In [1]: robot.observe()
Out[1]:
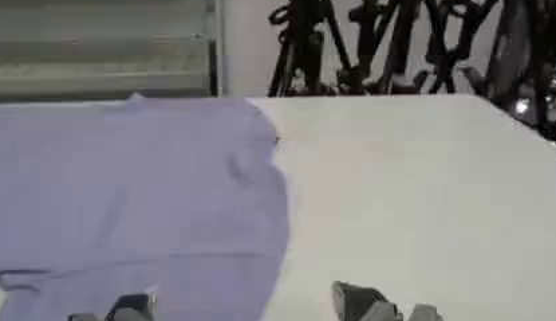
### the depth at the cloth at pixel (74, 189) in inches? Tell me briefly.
Around 17.3 inches.

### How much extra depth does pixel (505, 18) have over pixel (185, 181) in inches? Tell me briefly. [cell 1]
30.8 inches behind.

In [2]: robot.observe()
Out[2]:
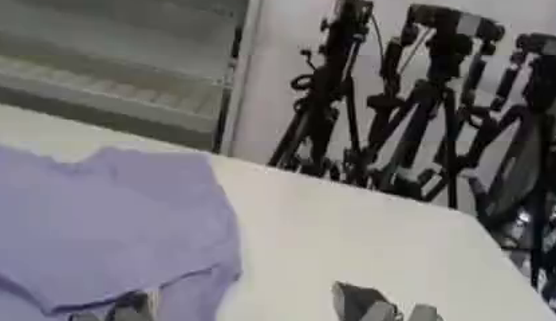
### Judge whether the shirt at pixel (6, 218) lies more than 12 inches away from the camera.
yes

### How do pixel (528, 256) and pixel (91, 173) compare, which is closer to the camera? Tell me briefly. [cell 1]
Pixel (528, 256), I think.

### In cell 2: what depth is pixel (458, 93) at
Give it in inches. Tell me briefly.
Its depth is about 50.7 inches.

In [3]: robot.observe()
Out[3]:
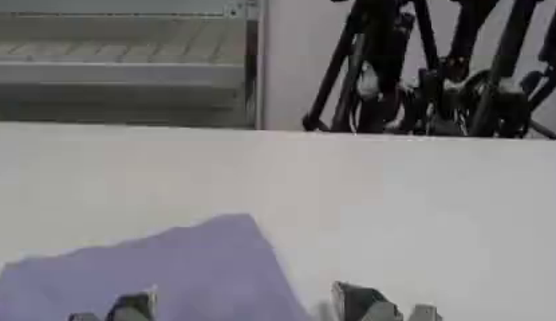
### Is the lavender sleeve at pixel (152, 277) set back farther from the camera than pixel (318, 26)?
no

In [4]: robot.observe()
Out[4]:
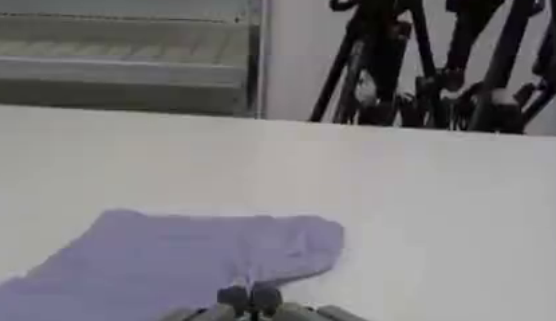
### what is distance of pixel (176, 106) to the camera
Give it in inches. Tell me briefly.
Looks like 46.6 inches.

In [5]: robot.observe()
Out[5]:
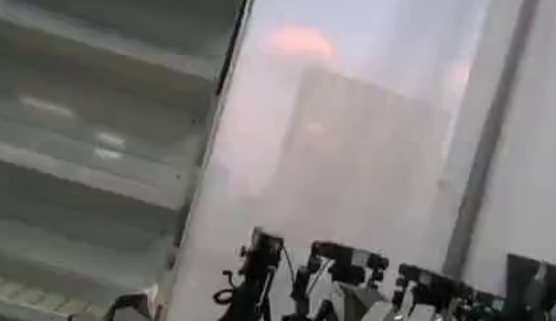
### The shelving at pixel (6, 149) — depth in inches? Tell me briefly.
40.8 inches or so.

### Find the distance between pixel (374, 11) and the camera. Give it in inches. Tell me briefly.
Approximately 73.2 inches.

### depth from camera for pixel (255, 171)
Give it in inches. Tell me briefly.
About 67.0 inches from the camera.

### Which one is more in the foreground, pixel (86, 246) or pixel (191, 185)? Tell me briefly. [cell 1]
That's pixel (86, 246).

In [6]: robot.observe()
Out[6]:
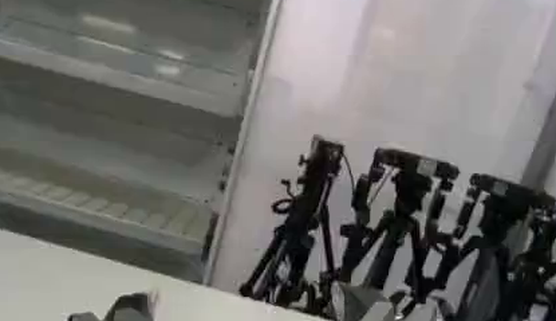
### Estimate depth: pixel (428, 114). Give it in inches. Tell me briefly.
It's roughly 67.1 inches from the lens.

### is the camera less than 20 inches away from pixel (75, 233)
no

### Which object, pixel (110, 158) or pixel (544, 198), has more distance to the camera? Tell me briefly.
The more distant is pixel (110, 158).

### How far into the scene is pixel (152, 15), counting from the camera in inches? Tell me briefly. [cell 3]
42.7 inches or so.

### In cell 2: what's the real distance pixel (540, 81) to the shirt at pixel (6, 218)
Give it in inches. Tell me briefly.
~48.6 inches

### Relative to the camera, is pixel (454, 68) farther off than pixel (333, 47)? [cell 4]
no

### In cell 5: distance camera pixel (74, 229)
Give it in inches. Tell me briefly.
Roughly 54.1 inches.

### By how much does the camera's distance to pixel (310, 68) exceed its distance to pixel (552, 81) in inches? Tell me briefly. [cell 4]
My estimate is 7.2 inches.

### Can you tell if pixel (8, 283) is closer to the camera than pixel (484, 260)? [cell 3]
yes

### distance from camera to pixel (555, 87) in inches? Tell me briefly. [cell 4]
39.6 inches from the camera.

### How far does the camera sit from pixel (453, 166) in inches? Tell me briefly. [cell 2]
Around 50.6 inches.

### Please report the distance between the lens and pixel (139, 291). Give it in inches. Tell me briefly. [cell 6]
It's about 25.5 inches away.

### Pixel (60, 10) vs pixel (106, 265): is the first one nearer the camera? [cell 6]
no

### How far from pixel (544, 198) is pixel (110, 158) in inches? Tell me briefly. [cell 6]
About 50.2 inches, straight-line.

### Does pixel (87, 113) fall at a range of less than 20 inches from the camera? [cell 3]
no

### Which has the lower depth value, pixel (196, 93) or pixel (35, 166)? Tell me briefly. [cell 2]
Closer: pixel (35, 166)

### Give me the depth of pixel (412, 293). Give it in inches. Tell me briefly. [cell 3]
It's about 9.4 inches away.

